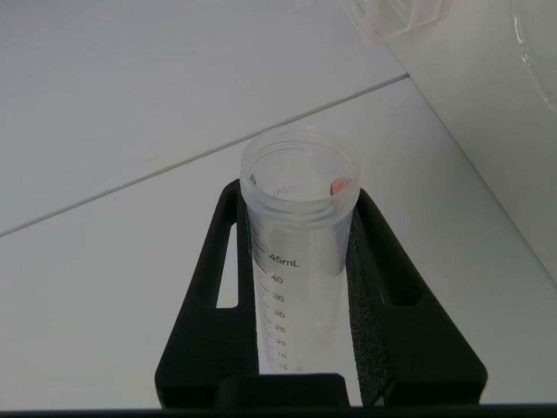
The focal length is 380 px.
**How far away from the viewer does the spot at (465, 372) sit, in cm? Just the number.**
6.6

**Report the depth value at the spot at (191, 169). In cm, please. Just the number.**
40.7

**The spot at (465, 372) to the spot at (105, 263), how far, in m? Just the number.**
0.377

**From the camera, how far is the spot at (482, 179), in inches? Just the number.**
14.5

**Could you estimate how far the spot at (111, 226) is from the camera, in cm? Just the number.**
39.3

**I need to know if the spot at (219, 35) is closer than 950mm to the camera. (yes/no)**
Yes

